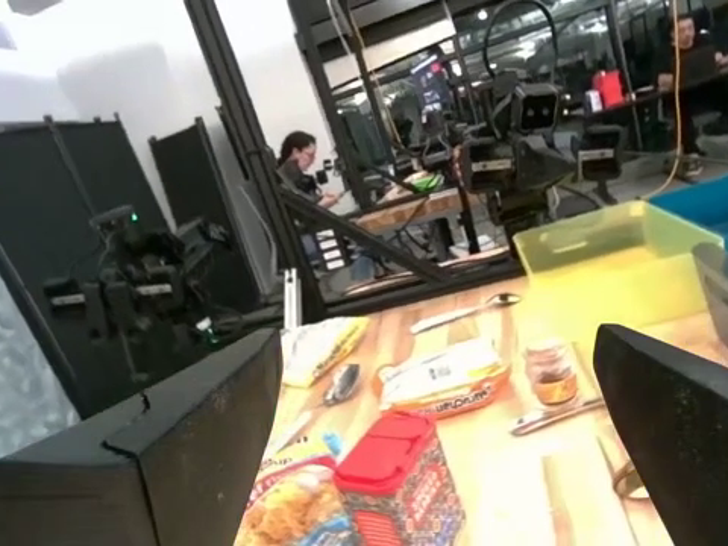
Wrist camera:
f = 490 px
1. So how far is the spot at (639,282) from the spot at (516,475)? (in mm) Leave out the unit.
239
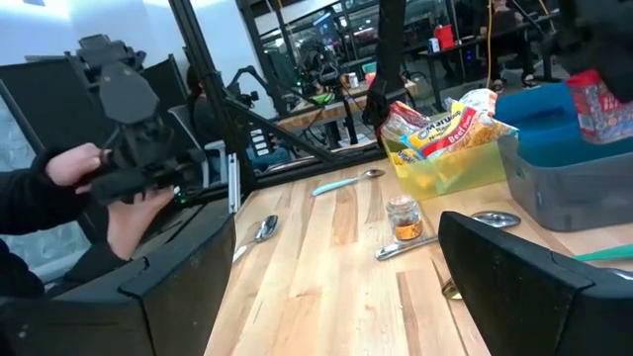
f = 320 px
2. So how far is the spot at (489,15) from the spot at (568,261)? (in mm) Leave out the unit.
4201
